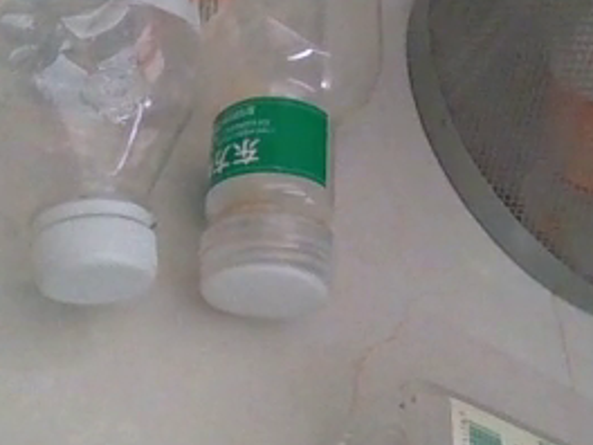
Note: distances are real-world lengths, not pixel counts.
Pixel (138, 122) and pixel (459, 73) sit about 16 cm from each other.
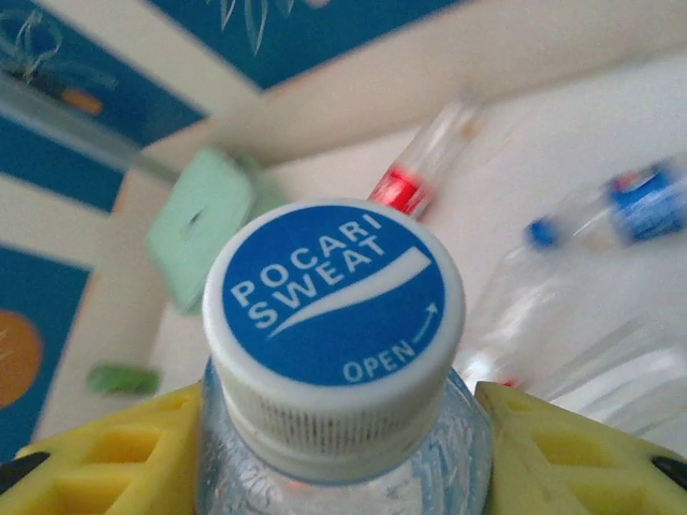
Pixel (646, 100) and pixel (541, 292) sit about 21 cm from each other.
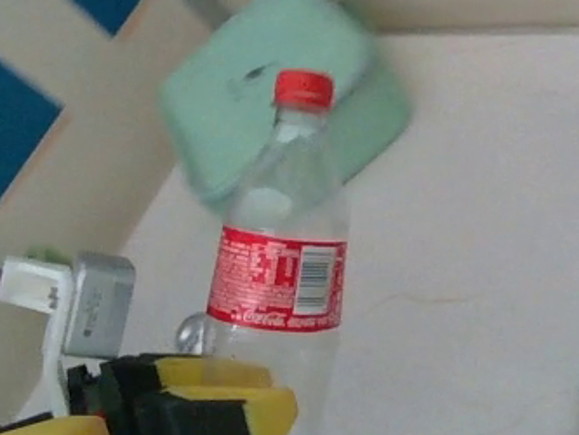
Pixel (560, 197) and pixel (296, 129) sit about 29 cm from each other.
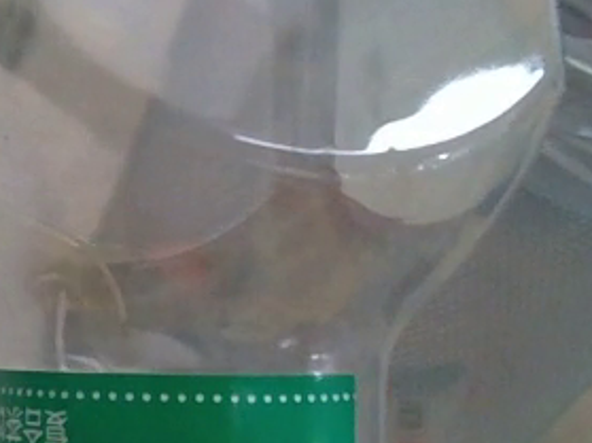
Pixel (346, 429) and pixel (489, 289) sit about 23 cm from each other.
